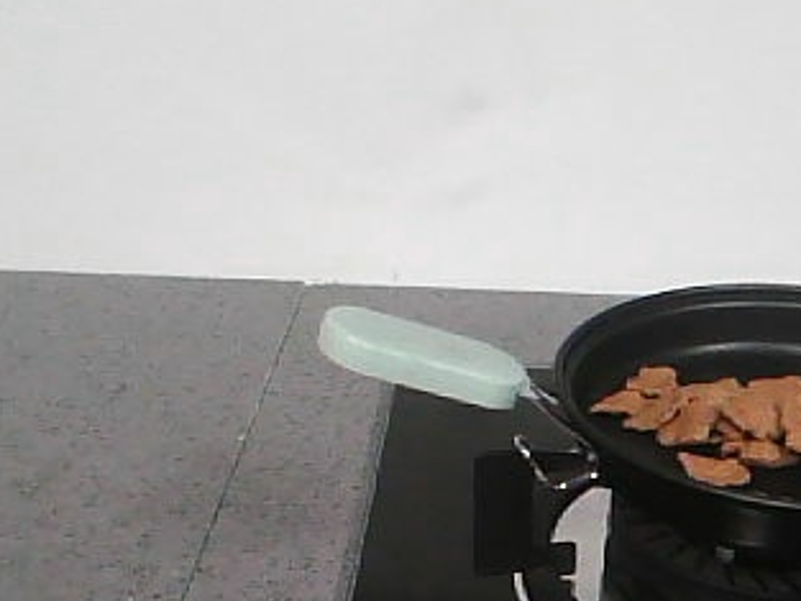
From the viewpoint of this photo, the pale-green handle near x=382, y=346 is 36.9 centimetres away.
